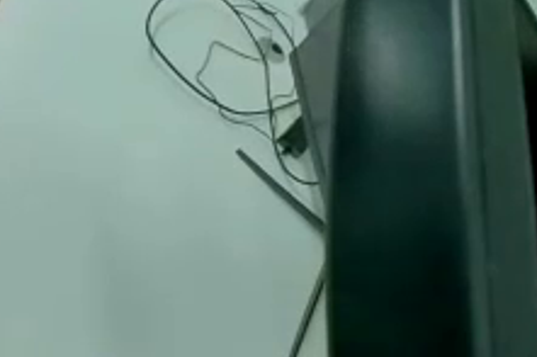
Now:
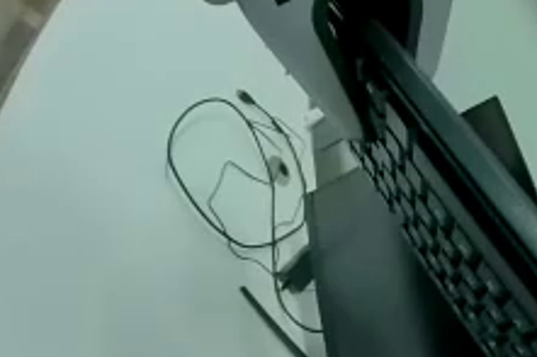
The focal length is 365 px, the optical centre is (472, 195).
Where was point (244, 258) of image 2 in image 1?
[238, 123]
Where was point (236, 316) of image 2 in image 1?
[237, 180]
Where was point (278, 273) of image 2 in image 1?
[277, 138]
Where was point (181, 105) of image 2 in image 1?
out of view
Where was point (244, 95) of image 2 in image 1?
out of view
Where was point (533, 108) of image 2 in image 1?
out of view
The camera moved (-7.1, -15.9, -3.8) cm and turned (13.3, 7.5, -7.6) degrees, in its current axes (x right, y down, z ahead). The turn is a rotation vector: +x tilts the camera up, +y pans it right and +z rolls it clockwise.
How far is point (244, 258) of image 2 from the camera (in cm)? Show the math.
Same point in image 1: (238, 123)
Lens distortion: too large to triangulate
Estimated depth ≈ 56.0 cm
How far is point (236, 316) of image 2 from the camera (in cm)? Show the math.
Same point in image 1: (237, 180)
Lens distortion: too large to triangulate
Estimated depth ≈ 50.1 cm
